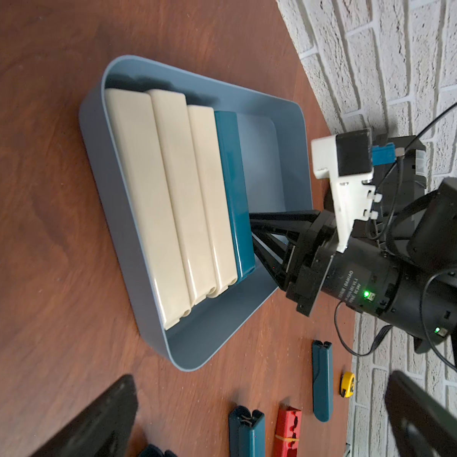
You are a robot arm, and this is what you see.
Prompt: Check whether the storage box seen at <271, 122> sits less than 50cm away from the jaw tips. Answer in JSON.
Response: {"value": true}

